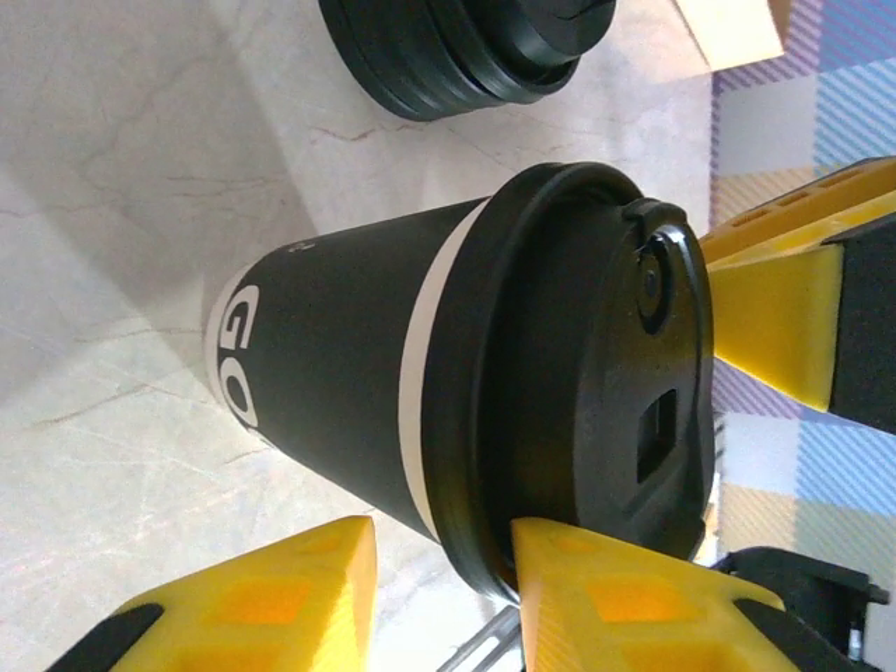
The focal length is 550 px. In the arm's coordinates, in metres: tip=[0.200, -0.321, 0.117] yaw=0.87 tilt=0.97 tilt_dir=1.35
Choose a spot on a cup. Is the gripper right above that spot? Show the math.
Cup: pixel (352, 380)
Spot straight below the gripper: (444, 545)
Error right in the image ≈ -0.003 m
Error up in the image ≈ 0.027 m
Image right, in the arm's axes = (cos(yaw), sin(yaw)) = (cos(0.87), sin(0.87)) = (0.645, 0.764)
Image up, in the arm's axes = (-sin(yaw), cos(yaw)) = (-0.764, 0.645)
Move = error right × image right + error up × image up = -0.003 × (0.645, 0.764) + 0.027 × (-0.764, 0.645) = (-0.023, 0.015) m
Target = tip + move = (0.200, -0.321) + (-0.023, 0.015) = (0.177, -0.306) m
Distance to move = √((-0.023)² + 0.015²) = 0.027 m
Lined up (within 0.02 m)? 0.027 ≥ 0.02, so no
